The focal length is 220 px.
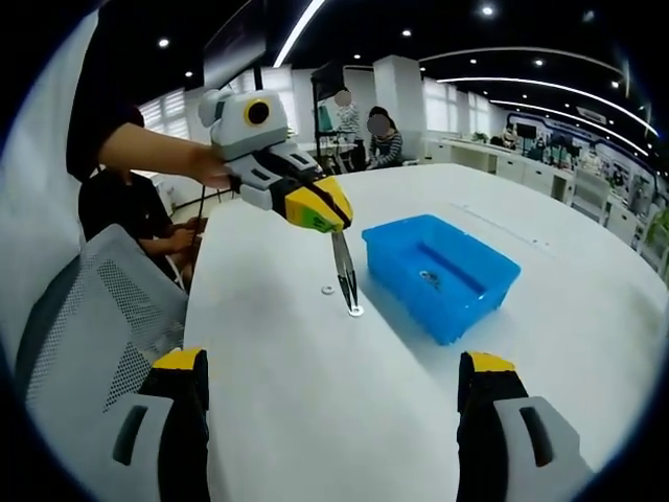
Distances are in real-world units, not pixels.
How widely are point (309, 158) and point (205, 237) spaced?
1.172 ft

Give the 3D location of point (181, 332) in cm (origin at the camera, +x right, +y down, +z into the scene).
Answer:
(-21.2, 10.6, 23.6)

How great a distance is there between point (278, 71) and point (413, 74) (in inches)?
105.16

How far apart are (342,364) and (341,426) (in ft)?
0.190

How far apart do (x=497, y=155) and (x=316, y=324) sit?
113.76 inches

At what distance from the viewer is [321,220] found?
16.3 centimetres

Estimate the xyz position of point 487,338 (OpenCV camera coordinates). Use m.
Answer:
(0.153, 0.084, 0.173)

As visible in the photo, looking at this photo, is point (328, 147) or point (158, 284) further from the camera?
point (328, 147)

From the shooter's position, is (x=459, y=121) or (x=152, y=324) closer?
(x=152, y=324)

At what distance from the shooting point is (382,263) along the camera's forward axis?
24.8 cm

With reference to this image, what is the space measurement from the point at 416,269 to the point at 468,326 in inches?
4.52

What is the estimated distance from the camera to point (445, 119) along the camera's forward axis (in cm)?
431.9

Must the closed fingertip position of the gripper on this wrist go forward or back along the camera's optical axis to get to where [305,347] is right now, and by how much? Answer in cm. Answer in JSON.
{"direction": "forward", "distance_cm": 7.0}

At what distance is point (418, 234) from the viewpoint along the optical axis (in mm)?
312

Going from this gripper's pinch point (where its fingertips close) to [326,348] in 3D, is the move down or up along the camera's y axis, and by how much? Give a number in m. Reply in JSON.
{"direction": "down", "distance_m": 0.025}

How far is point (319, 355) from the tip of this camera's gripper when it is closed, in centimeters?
7.1

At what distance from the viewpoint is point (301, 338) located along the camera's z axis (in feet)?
0.674

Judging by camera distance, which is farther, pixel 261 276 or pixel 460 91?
pixel 460 91

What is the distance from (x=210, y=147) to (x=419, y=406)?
320 mm

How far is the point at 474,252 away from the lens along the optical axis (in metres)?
0.239

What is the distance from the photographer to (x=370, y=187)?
2.064 ft

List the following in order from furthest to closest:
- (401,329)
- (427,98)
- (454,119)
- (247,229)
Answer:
(454,119) > (427,98) > (247,229) > (401,329)

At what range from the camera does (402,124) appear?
355.6 cm

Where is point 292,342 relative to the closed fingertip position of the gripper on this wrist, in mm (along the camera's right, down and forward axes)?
(-46, 23, 76)

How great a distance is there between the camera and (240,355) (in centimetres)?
18.7

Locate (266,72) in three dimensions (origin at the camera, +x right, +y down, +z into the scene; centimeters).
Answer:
(-136.9, -359.2, 308.0)

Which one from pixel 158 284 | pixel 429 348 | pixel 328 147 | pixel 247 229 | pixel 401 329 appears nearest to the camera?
pixel 429 348
